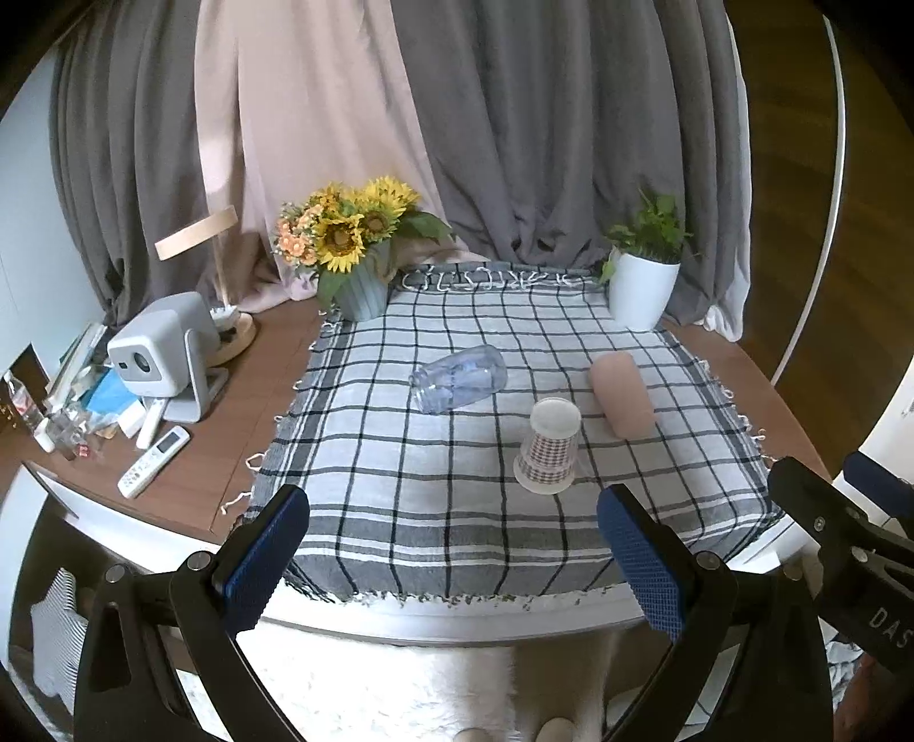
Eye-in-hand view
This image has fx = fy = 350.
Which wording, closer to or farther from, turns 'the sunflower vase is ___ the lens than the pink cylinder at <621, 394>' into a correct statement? Farther from.
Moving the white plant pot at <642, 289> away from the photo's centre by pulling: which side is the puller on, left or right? Right.
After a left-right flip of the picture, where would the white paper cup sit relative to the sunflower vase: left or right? Left.
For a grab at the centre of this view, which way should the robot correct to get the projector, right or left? Left.
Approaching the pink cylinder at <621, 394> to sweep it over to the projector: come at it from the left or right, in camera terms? Right.
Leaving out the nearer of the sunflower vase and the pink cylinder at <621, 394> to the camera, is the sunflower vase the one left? Yes.
